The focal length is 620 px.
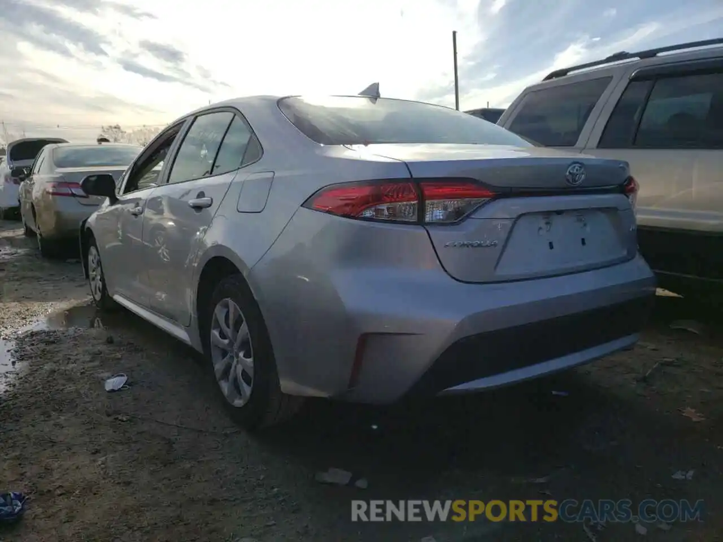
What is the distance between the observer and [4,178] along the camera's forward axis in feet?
45.0

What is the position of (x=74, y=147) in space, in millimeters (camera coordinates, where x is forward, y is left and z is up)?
(8180, 3806, 1639)

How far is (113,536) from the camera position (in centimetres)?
215

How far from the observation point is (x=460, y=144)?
2.76 metres

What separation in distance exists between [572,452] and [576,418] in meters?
0.37

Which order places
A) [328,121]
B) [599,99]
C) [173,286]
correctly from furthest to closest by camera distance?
[599,99] > [173,286] > [328,121]

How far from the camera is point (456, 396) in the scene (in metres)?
2.25

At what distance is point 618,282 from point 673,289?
1.61 metres

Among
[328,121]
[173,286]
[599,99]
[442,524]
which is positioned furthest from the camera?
[599,99]

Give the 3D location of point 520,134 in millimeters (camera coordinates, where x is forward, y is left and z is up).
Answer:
(5145, -1328, 1144)

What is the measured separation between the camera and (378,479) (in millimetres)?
2477

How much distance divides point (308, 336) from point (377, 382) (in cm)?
31

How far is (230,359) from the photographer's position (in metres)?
2.96

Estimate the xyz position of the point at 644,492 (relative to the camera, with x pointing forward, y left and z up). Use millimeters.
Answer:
(2324, -1069, -834)

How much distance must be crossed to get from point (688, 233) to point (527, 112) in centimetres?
193

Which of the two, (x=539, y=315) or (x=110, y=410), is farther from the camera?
(x=110, y=410)

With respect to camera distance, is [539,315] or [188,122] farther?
[188,122]

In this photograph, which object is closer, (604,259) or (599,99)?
(604,259)

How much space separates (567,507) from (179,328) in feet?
7.39

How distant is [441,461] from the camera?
2.59 metres

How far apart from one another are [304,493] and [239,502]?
25cm

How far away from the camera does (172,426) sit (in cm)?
301

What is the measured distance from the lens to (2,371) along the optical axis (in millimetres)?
3865
